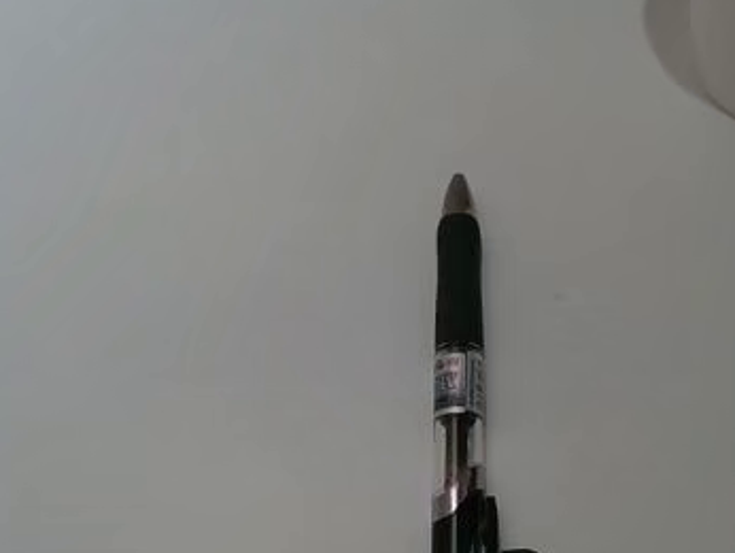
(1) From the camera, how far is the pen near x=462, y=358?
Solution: 0.204 metres
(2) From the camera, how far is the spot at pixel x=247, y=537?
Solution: 0.199 metres
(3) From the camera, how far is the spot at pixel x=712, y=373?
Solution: 0.200 metres
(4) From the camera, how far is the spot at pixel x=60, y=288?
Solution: 0.243 metres
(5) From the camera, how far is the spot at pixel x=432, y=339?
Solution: 0.218 metres
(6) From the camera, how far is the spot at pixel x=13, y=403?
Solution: 0.226 metres
